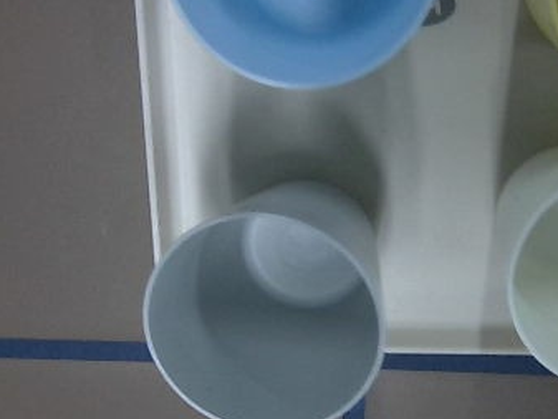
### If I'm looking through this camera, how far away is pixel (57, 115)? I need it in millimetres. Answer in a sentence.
Along the camera's viewing axis, pixel (57, 115) is 313 mm out.

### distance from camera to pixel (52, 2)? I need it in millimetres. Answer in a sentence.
The camera sees pixel (52, 2) at a depth of 301 mm.

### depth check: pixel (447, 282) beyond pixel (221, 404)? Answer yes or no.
yes

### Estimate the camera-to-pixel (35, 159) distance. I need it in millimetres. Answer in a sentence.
Pixel (35, 159) appears at a camera distance of 318 mm.

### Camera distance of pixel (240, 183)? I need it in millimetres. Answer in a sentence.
Pixel (240, 183) sits 312 mm from the camera.

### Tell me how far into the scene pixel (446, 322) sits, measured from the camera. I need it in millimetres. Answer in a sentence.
In camera coordinates, pixel (446, 322) has a depth of 319 mm.

